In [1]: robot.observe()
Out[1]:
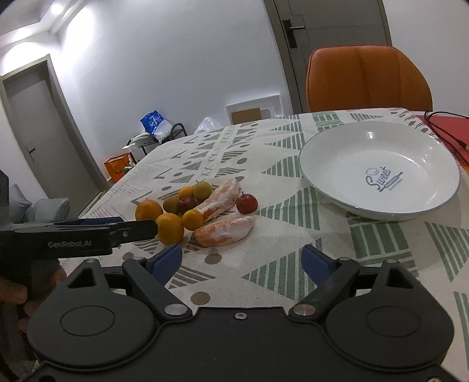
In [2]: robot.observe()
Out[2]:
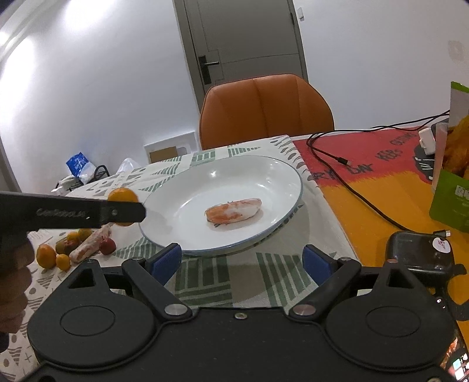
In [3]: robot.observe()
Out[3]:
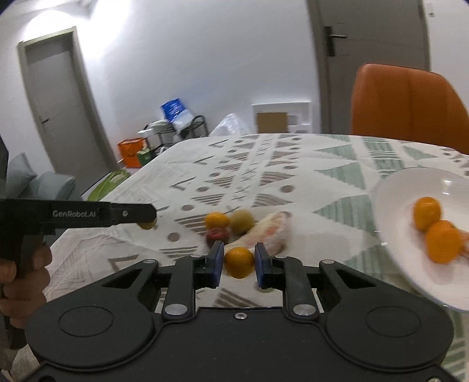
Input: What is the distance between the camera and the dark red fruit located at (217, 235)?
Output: 23 cm
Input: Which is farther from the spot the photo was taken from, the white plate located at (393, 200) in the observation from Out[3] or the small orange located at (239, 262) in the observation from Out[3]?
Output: the white plate
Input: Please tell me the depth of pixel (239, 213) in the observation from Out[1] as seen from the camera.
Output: 27 cm
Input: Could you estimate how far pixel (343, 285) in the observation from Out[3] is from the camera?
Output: 7 cm
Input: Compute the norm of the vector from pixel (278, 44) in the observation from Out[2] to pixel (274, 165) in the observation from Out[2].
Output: 155 cm
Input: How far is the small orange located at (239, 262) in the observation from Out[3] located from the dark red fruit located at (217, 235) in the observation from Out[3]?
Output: 11 cm
